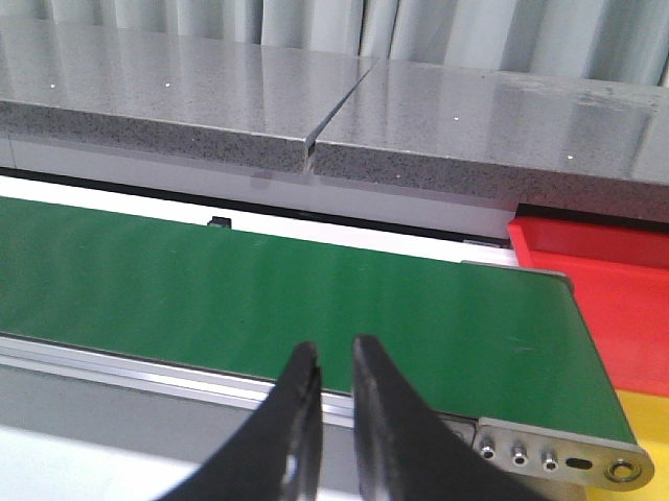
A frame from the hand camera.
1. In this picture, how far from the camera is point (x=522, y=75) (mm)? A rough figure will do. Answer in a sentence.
The depth of point (x=522, y=75) is 988 mm.
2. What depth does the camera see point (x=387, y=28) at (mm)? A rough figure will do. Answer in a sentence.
The camera is separated from point (x=387, y=28) by 1064 mm.
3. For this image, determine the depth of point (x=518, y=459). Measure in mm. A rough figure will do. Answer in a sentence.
From where the picture was taken, point (x=518, y=459) is about 248 mm away.
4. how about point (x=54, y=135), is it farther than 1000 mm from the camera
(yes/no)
No
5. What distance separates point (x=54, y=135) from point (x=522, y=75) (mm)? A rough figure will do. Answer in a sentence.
As the crow flies, point (x=54, y=135) to point (x=522, y=75) is 810 mm.
